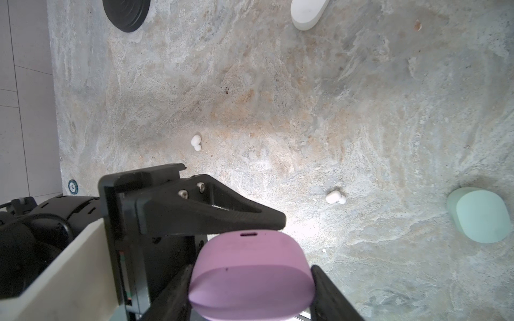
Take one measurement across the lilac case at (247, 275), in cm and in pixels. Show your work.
True span ≈ 5.4 cm
Opposite edges: (191, 275), (312, 275)
Apparent span = 312 - 191 = 121 px
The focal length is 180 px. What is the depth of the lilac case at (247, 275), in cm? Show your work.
Depth = focal length · true span / apparent span = 180 · 5.4 / 121 = 8.0 cm
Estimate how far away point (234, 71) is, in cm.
30.4
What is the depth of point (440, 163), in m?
0.228
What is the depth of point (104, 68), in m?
0.409
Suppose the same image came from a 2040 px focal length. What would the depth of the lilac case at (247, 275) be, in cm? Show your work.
Depth = focal length · true span / apparent span = 2040 · 5.4 / 121 = 91.0 cm
